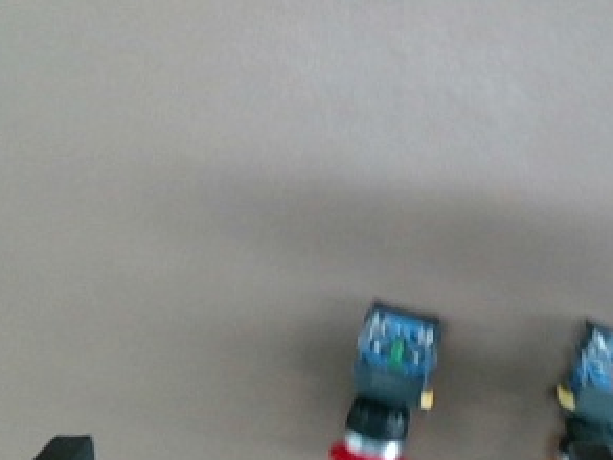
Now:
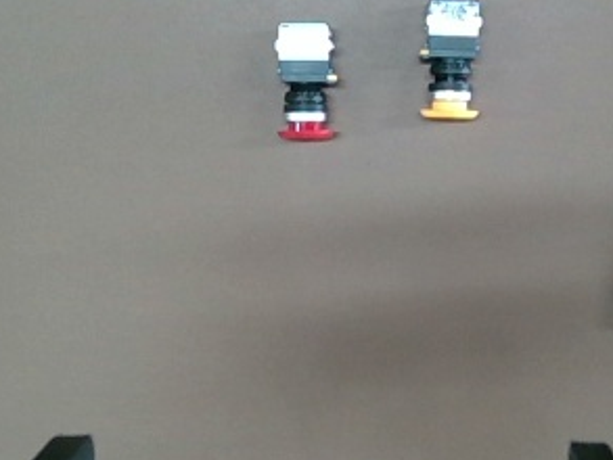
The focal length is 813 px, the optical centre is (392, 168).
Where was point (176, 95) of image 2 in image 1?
[202, 356]
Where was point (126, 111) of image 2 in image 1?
[128, 360]
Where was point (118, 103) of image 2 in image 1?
[119, 345]
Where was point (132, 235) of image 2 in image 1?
out of view
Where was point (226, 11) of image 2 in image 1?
[300, 262]
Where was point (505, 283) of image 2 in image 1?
out of view
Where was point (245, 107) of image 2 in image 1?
[292, 398]
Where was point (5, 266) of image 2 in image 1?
out of view
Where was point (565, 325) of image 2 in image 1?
out of view
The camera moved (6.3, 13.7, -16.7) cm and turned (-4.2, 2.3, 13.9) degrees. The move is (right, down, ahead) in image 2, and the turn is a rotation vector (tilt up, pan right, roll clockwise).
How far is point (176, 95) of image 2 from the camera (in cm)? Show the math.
Same point in image 1: (202, 356)
Lens distortion: small
Corrected for the turn = (202, 356) rotated by (4.2, -2.3, -13.9) degrees = (214, 340)
Disparity in y = 340 - 95 = 245 px
Pixels from centre = 340 - 168 = 172 px
Depth = (focal length * move down - pixels from centre * move ahead) / disparity = (813 * 13.7 - 172 * (-16.7)) / 245 = (11138.1 - (-2872.4)) / 245 = 14010.5 / 245 = 57.2 cm
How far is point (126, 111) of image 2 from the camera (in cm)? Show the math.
Same point in image 1: (128, 360)
Lens distortion: small
Corrected for the turn = (128, 360) rotated by (4.2, -2.3, -13.9) degrees = (143, 362)
Disparity in y = 362 - 111 = 251 px
Pixels from centre = 362 - 168 = 194 px
Depth = (focal length * move down - pixels from centre * move ahead) / disparity = (813 * 13.7 - 194 * (-16.7)) / 251 = (11138.1 - (-3239.8)) / 251 = 14377.9 / 251 = 57.3 cm
